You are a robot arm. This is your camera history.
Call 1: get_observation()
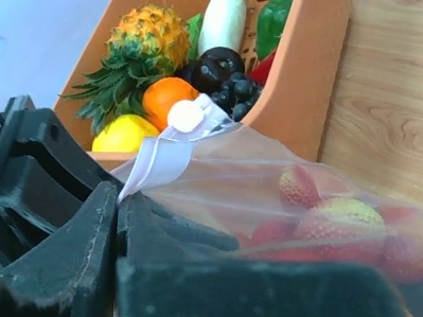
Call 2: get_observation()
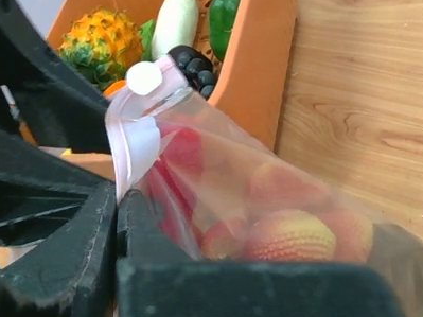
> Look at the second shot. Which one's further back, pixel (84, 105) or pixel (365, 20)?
pixel (365, 20)
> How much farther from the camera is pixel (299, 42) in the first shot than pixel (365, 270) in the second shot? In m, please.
0.369 m
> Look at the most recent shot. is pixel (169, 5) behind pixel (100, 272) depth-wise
yes
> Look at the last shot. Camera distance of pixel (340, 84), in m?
approx. 0.526 m
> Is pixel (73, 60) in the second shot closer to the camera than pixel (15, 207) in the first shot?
no
